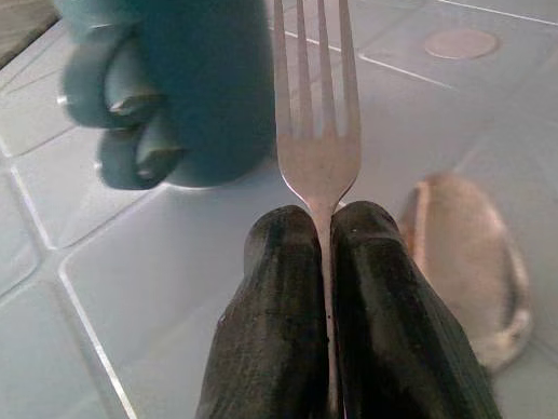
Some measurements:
Prompt: Which one is less deep in the scene, the spot at pixel (x=544, y=75) or the spoon near (x=470, y=262)? Answer in a sentence.
Response: The spoon near (x=470, y=262) sits closer.

Prompt: Quick one: depth of the silver fork near (x=318, y=163)? Use inches. Tell me briefly.
Response: Maybe 4.6 in.

Prompt: Given the spot at pixel (x=545, y=235) and the spot at pixel (x=96, y=274), return the one farther from the camera. Tell me briefly.
Response: The spot at pixel (x=96, y=274), by depth.

